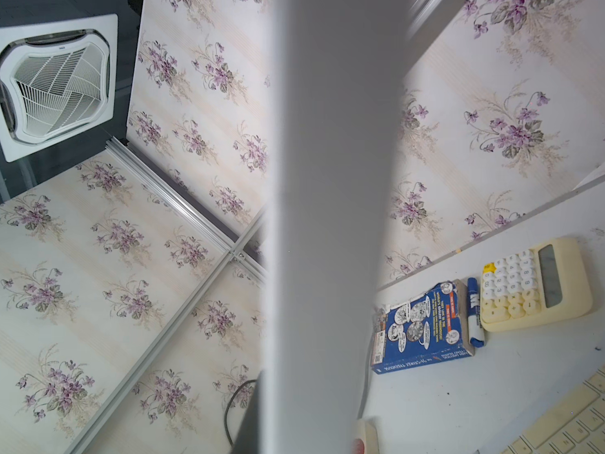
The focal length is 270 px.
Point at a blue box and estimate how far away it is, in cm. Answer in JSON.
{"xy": [421, 336], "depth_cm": 49.4}
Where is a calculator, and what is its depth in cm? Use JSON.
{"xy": [535, 290], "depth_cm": 38.2}
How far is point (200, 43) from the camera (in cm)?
70.4
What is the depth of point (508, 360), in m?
0.38
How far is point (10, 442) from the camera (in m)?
0.55
